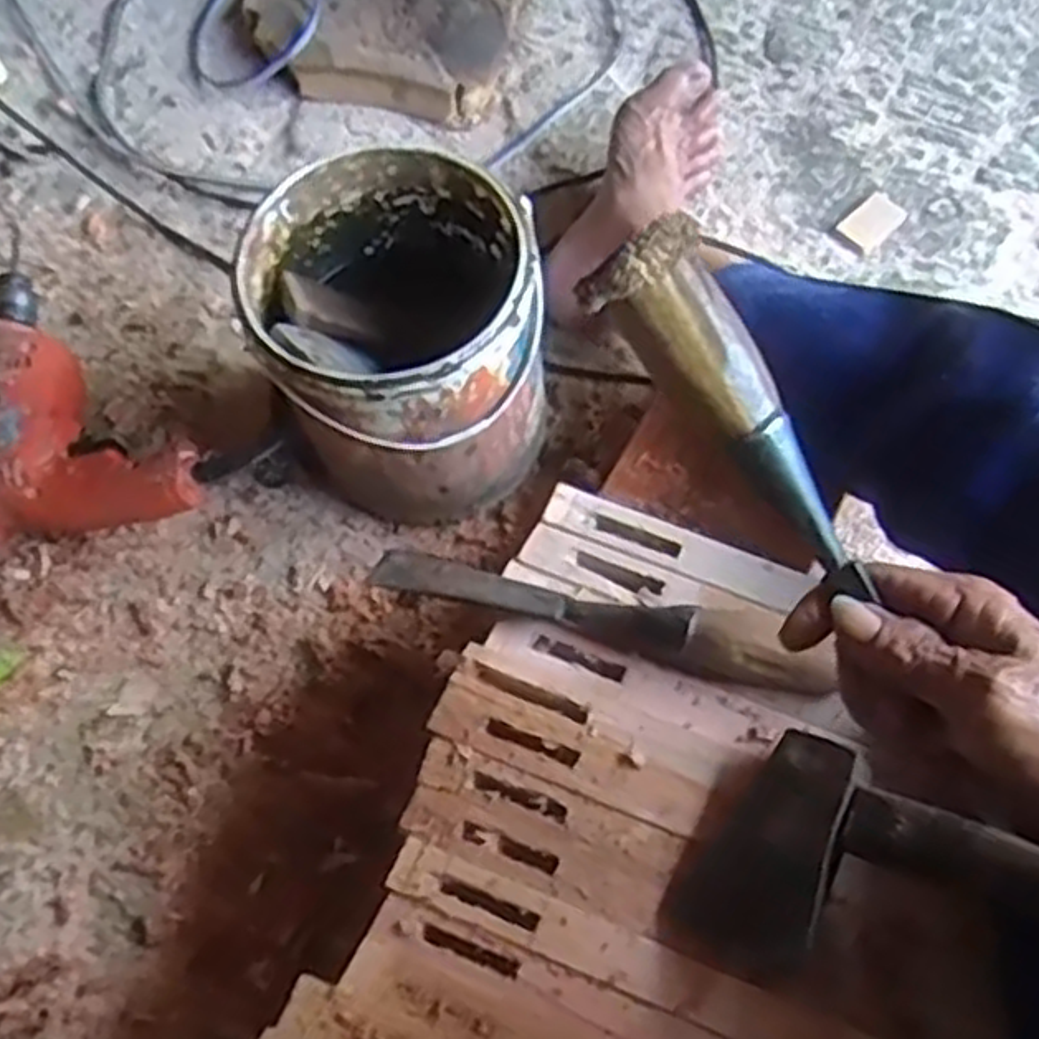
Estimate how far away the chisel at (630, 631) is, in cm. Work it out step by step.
Endpoints: (371, 579), (834, 669)
Physical size ≈ 26.1 cm
Size in the image = √((834 - 371)² + (669 - 579)²) = 472 px
Focal length ≈ 1040 px
Distance = focal length · physical size / size in the image = 1040 · 26.1 / 472 = 57.5 cm
